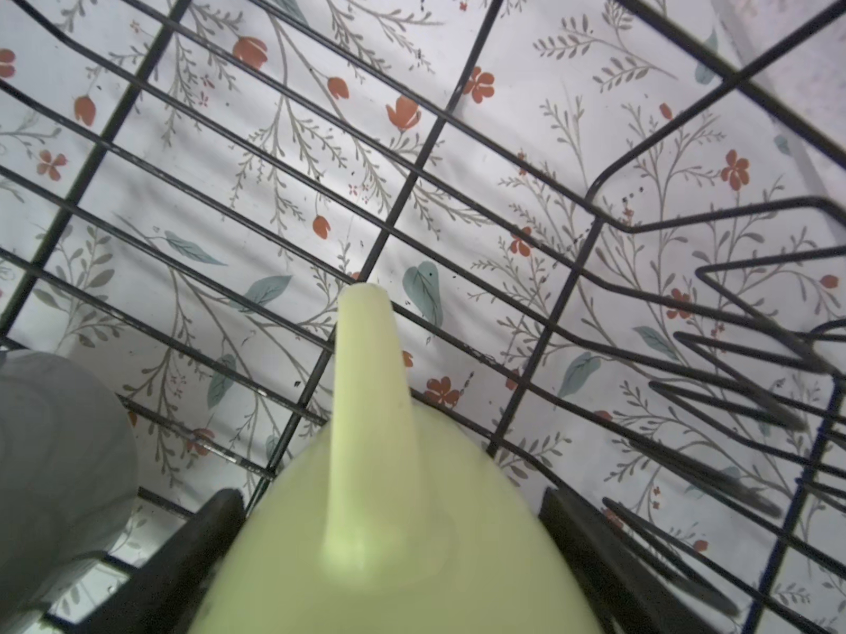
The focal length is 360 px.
Question: How much farther forward along the gripper's pointing direction is the dish rack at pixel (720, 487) than the fingertips?
Answer: 6.3 centimeters.

Question: Do I correct left or right to get aligned with the dish rack?
Answer: Right.

